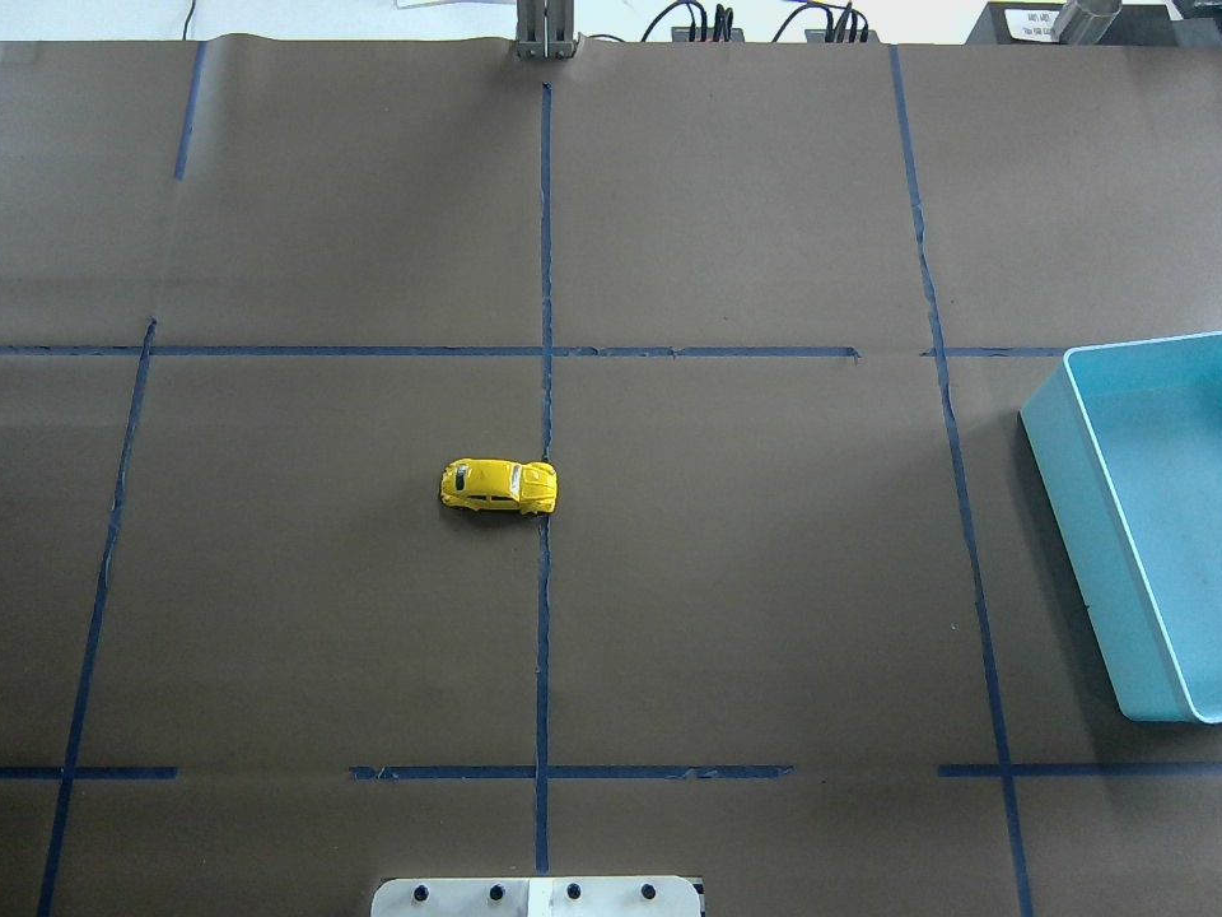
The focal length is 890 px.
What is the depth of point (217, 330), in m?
0.90
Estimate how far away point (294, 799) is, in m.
0.74
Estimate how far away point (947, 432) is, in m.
0.87
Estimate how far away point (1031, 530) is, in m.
0.83
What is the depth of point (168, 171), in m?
0.97
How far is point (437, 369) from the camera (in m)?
0.89
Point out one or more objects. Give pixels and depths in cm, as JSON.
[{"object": "aluminium frame post", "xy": [544, 28], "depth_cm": 98.9}, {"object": "black power strip", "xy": [849, 29], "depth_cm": 112.5}, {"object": "silver metal cylinder weight", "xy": [1082, 22], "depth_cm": 107.9}, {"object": "white pedestal column base", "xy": [462, 895], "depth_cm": 70.8}]
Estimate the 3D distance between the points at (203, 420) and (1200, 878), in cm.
96.4
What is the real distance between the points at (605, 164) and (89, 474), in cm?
61.6
